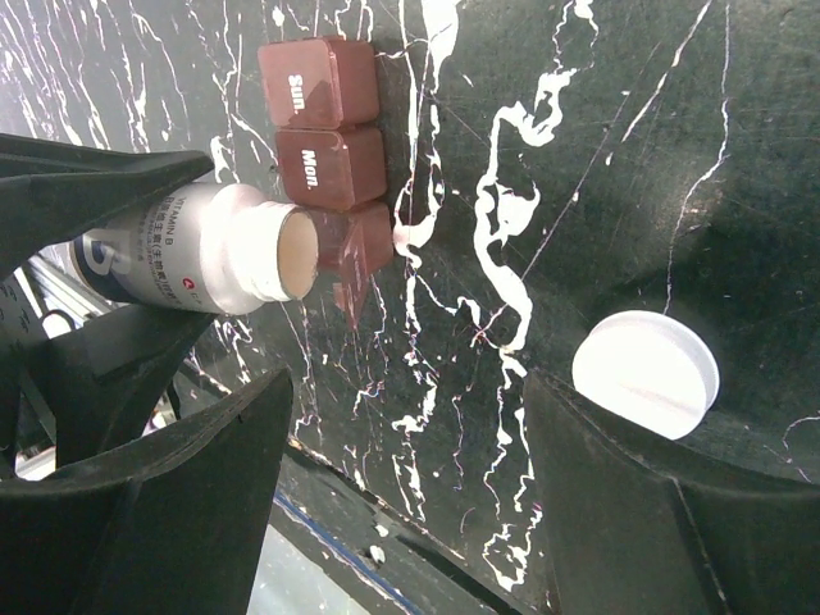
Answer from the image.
wondering how long the brown pill box seen at column 320, row 80 is
Reply in plain English.
Around 0.042 m, longest side.
Estimate the distance between the camera and the brown pill box seen at column 320, row 80. Reply in plain English.
The camera is 0.165 m from the brown pill box seen at column 320, row 80.
What is the distance between the camera and the white cap seen at column 642, row 364? Reply in plain English.
Maybe 0.144 m.
